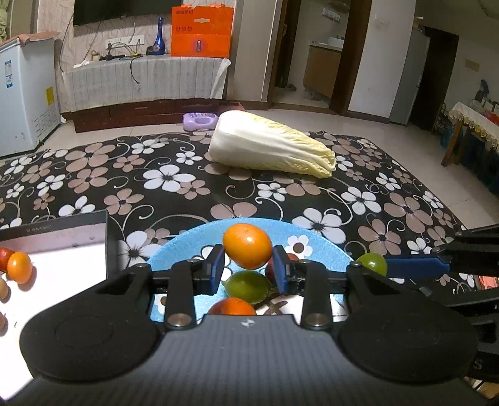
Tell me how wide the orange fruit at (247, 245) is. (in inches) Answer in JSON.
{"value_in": 1.4}
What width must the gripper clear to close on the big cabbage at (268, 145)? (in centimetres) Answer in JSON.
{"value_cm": 7.4}
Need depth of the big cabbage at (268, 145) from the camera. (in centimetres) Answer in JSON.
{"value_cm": 33.0}
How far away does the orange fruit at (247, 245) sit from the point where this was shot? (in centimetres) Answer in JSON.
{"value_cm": 15.1}
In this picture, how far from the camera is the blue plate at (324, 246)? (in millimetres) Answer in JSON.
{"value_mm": 218}
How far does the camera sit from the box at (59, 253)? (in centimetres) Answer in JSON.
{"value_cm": 19.0}
